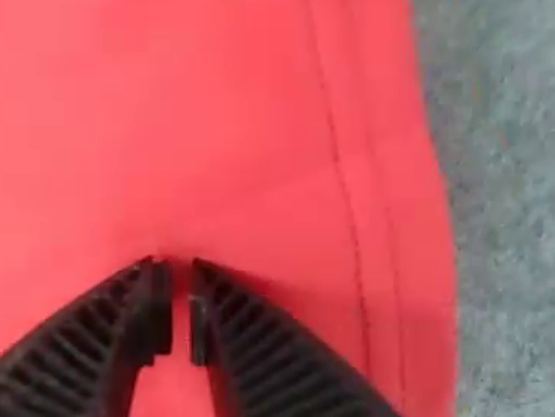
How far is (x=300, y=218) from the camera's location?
0.532 ft

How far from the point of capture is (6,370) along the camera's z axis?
98 mm

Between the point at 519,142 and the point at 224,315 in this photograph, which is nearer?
the point at 224,315

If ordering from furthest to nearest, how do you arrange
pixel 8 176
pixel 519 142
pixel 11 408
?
pixel 519 142, pixel 8 176, pixel 11 408

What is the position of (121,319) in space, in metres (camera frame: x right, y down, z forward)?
(-0.026, 0.019, 0.114)

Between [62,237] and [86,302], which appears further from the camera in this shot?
[62,237]

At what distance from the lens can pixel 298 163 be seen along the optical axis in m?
0.16

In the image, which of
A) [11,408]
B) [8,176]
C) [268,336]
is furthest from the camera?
[8,176]

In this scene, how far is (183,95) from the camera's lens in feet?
0.51

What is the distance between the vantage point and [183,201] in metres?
0.16

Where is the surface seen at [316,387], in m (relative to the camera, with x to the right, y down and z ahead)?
(0.006, 0.026, 0.101)

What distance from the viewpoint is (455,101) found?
183mm

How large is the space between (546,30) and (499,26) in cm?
1.2

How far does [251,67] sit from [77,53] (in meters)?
0.04

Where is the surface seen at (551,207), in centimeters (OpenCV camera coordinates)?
(7.2, 0.0, 19.0)

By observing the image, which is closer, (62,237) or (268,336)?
(268,336)

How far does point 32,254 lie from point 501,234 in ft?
0.40

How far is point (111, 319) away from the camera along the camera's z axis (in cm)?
11.7

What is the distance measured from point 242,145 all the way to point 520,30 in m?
0.08

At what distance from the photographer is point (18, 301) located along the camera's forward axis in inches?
6.11

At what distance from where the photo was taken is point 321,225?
0.16 metres

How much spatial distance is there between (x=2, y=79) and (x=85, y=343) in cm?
7.5

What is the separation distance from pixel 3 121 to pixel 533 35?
133 millimetres
